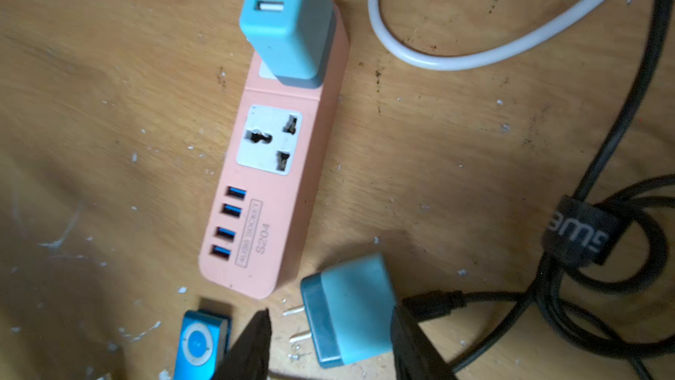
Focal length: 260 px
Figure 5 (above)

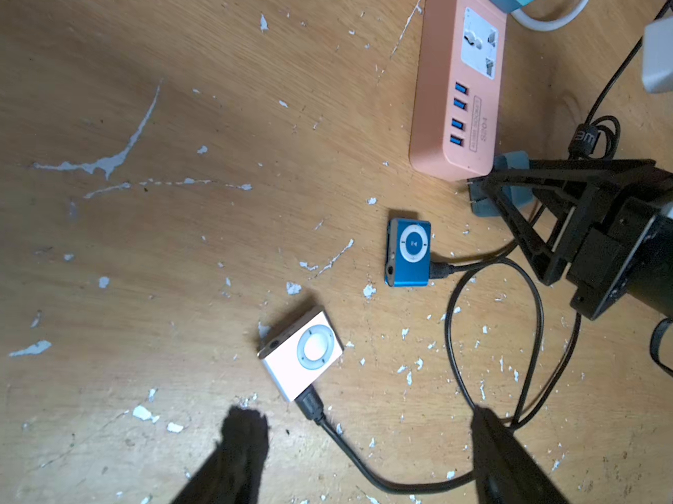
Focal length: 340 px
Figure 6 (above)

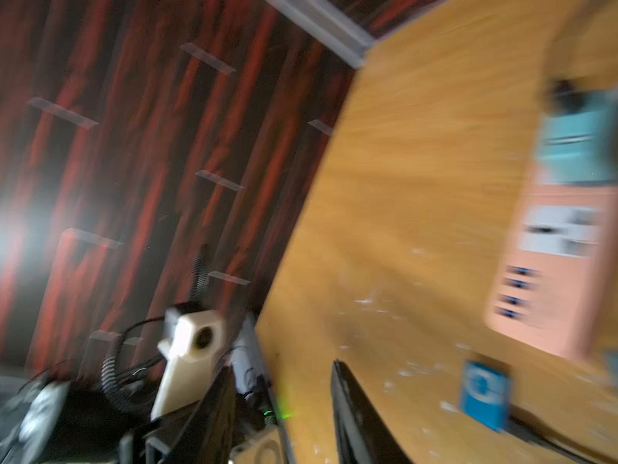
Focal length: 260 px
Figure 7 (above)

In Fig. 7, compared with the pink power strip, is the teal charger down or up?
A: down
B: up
B: up
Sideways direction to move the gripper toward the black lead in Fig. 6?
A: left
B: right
B: right
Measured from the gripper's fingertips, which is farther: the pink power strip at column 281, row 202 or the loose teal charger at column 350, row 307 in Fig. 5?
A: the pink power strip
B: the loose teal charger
A: the pink power strip
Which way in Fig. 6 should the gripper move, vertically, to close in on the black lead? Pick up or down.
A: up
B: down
B: down
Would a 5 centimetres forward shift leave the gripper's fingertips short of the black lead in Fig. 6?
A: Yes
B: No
A: Yes
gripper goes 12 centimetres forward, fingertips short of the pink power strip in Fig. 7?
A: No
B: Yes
A: No
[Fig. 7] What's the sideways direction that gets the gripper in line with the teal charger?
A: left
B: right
B: right
